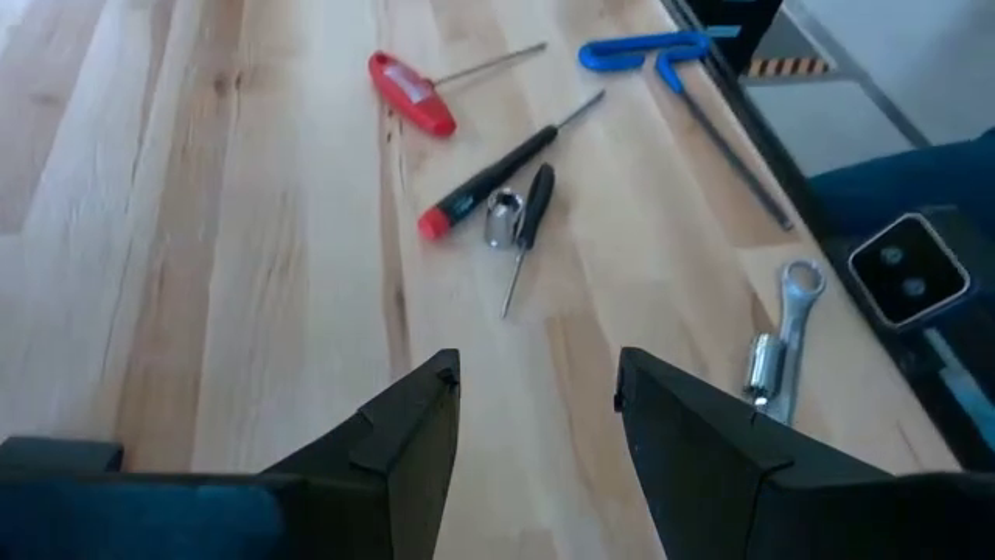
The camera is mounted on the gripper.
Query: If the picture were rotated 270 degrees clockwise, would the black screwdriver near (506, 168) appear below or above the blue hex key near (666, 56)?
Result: below
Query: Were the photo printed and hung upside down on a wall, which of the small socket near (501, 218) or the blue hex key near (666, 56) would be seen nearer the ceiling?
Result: the small socket
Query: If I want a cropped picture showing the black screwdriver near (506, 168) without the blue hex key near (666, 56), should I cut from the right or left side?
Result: right
